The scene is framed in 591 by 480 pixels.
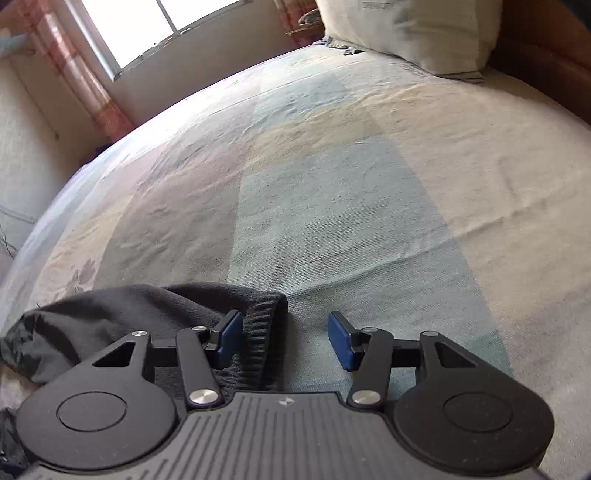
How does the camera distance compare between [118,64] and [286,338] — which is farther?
[118,64]

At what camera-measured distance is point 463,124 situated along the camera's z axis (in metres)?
0.234

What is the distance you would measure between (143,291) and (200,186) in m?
0.199

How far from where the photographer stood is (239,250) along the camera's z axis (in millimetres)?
230

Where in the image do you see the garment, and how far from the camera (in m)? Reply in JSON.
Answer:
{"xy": [122, 313], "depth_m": 0.174}

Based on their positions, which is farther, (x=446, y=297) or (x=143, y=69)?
(x=143, y=69)

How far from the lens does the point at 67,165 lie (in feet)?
6.056

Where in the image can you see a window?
[162, 25]

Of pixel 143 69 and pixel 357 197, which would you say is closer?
pixel 357 197

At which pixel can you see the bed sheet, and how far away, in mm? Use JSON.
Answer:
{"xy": [331, 206], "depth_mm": 223}

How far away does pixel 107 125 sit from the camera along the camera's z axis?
1.862 metres

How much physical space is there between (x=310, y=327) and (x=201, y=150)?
15.27 inches

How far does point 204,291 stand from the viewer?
0.533 feet

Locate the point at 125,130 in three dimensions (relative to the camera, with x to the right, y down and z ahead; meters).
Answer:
(-1.492, -1.130, 1.988)

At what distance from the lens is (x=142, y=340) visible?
77mm

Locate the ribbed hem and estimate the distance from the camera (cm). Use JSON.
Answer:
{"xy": [266, 328], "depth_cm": 14.1}

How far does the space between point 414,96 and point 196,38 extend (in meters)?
2.206

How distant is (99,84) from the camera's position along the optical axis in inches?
65.11

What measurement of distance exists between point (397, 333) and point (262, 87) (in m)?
0.699

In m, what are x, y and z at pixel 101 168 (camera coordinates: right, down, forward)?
(-0.735, -0.340, 0.851)

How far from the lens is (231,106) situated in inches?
22.95
